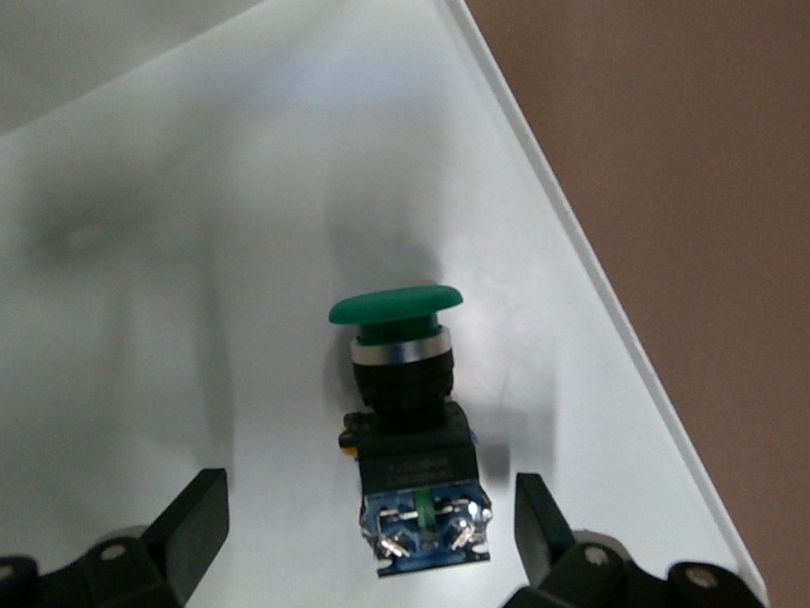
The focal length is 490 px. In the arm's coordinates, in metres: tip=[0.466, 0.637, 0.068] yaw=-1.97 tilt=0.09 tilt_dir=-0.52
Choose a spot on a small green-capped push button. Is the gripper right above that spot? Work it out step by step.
Small green-capped push button: pixel (395, 316)
Going straight down, the gripper lands at: (375, 484)
Gap right in the image ≈ 0.007 m
Gap up in the image ≈ 0.058 m
Image right, in the arm's axes = (cos(yaw), sin(yaw)) = (cos(-1.97), sin(-1.97)) = (-0.389, -0.921)
Image up, in the arm's axes = (-sin(yaw), cos(yaw)) = (0.921, -0.389)
Move = gap right × image right + gap up × image up = 0.007 × (-0.389, -0.921) + 0.058 × (0.921, -0.389) = (0.051, -0.029) m
Goal = tip + move = (0.466, 0.637) + (0.051, -0.029) = (0.517, 0.608) m
Distance to move = √(0.051² + (-0.029)²) = 0.059 m
Lined up (within 0.02 m)? 0.059 ≥ 0.02, so no
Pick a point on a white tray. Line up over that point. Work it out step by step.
White tray: pixel (319, 152)
Going straight down, the gripper lands at: (375, 484)
Gap right in the image ≈ -0.018 m
Gap up in the image ≈ 0.112 m
Image right, in the arm's axes = (cos(yaw), sin(yaw)) = (cos(-1.97), sin(-1.97)) = (-0.389, -0.921)
Image up, in the arm's axes = (-sin(yaw), cos(yaw)) = (0.921, -0.389)
Move = gap right × image right + gap up × image up = -0.018 × (-0.389, -0.921) + 0.112 × (0.921, -0.389) = (0.110, -0.027) m
Goal = tip + move = (0.466, 0.637) + (0.110, -0.027) = (0.576, 0.610) m
Distance to move = √(0.110² + (-0.027)²) = 0.113 m
Already lined up (within 0.02 m)? 0.113 ≥ 0.02, so no
